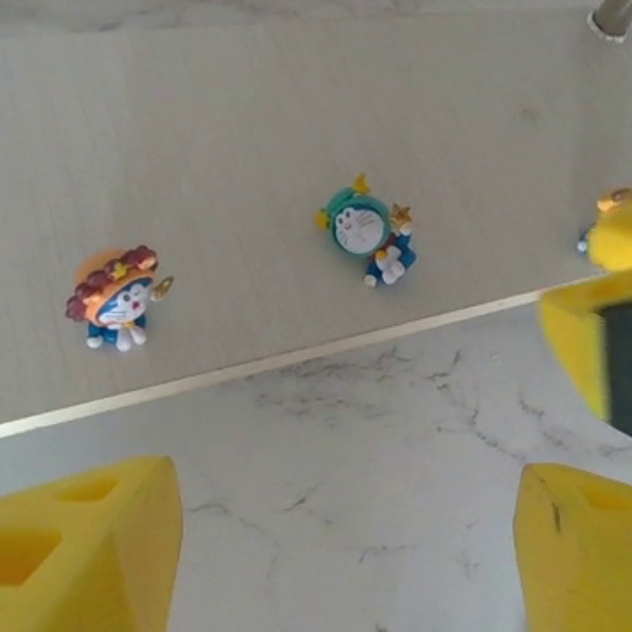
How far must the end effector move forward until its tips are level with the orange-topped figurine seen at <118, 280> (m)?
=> 0.147 m.
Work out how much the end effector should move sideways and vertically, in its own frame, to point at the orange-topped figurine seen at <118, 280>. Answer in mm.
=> Move the gripper 85 mm to the left and 50 mm down.
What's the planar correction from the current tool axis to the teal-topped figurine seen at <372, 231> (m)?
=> To line the gripper up with the teal-topped figurine seen at <372, 231> in its own frame, it should move 0.008 m to the right and 0.061 m down.
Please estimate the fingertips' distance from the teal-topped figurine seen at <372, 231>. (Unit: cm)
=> I estimate 22.4 cm.
